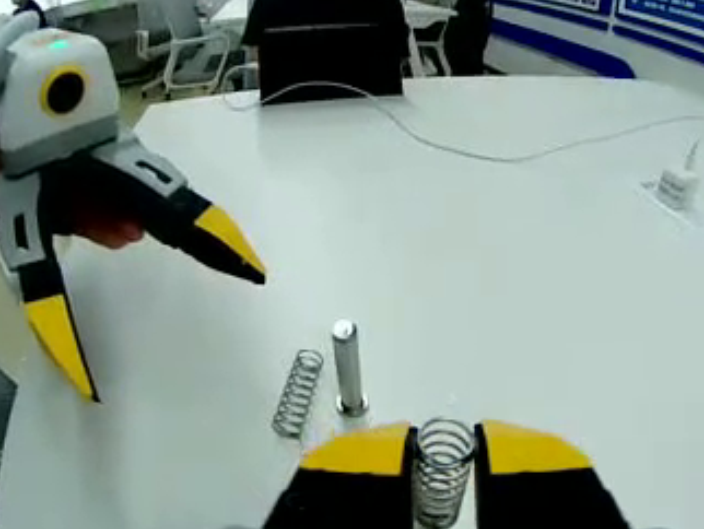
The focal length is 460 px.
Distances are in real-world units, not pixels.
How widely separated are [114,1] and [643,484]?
5.018 meters

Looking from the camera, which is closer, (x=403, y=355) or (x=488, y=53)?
(x=403, y=355)

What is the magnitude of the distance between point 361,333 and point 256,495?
0.400 feet

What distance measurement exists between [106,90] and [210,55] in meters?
2.418

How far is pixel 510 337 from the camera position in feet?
0.891

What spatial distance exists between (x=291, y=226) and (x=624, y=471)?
1.001 ft

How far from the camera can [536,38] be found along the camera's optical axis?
3086 millimetres

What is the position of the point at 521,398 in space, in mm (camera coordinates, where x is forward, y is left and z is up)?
(233, -89, -76)

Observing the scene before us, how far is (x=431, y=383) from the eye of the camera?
0.248m

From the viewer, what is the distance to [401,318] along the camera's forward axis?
293mm

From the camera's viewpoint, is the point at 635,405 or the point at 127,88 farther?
the point at 127,88

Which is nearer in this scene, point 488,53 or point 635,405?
point 635,405

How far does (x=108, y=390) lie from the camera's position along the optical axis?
0.246 meters

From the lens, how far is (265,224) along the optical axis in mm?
392

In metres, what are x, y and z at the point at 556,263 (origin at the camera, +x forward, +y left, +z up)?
(0.330, -0.156, -0.001)

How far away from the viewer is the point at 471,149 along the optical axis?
515 millimetres

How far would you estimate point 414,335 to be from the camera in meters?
0.280

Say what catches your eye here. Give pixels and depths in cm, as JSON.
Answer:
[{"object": "loose spring", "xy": [296, 390], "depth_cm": 24.9}]
